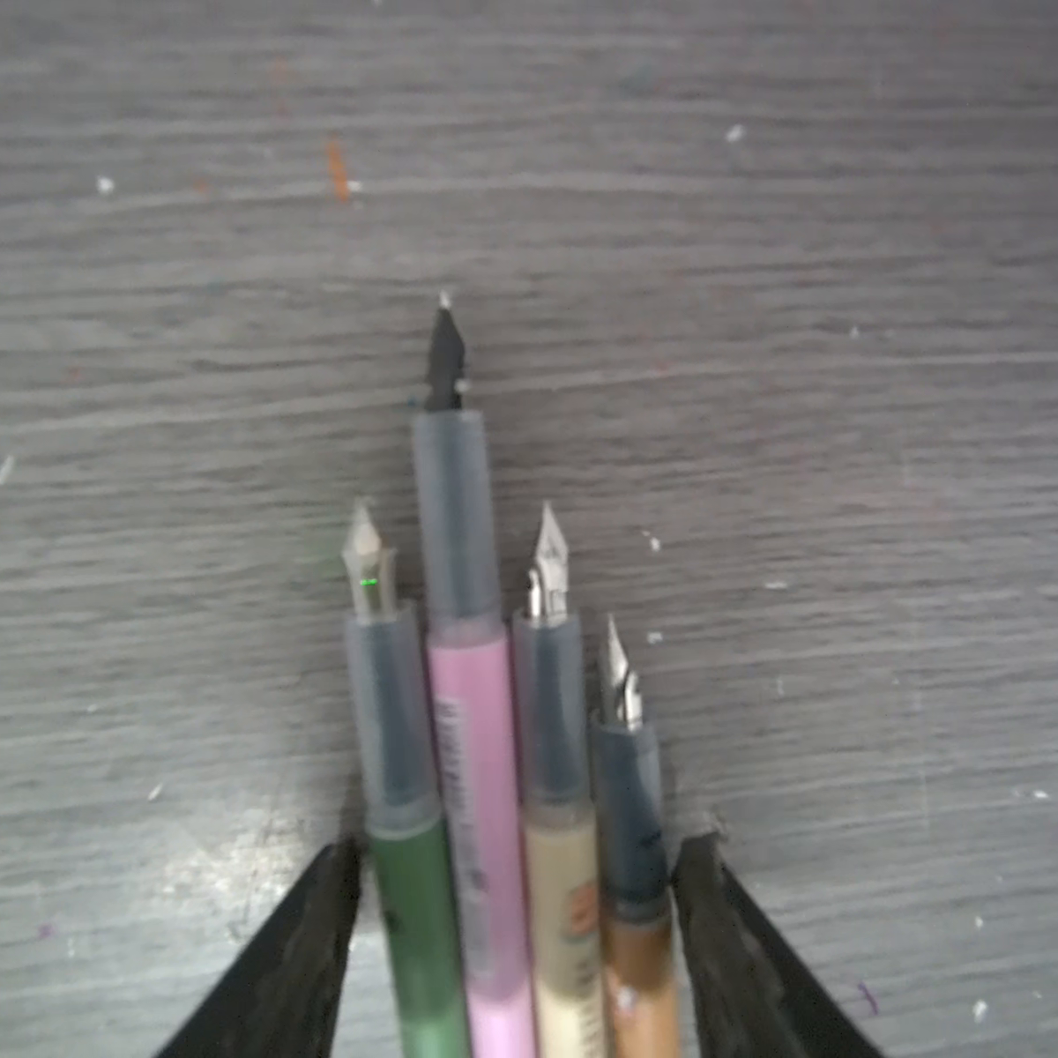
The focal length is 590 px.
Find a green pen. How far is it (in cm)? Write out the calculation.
Position in the image: (384, 655)
Edges: (364, 785), (436, 776)
Size in pixels = √((436 - 364)² + (785 - 776)²) = 73 px
True size ≈ 1.0 cm
Distance = focal length · true size / size in pixels = 590 · 1.0 / 73 = 8.1 cm
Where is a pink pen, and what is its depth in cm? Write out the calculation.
Position in the image: (449, 435)
Edges: (431, 681), (509, 674)
Size in pixels = √((509 - 431)² + (681 - 674)²) = 78 px
True size ≈ 1.1 cm
Distance = focal length · true size / size in pixels = 590 · 1.1 / 78 = 8.3 cm
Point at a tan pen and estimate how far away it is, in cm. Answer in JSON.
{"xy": [625, 743], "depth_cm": 8.8}
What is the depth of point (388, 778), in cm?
8.3
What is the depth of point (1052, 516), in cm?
10.1
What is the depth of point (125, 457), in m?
0.09
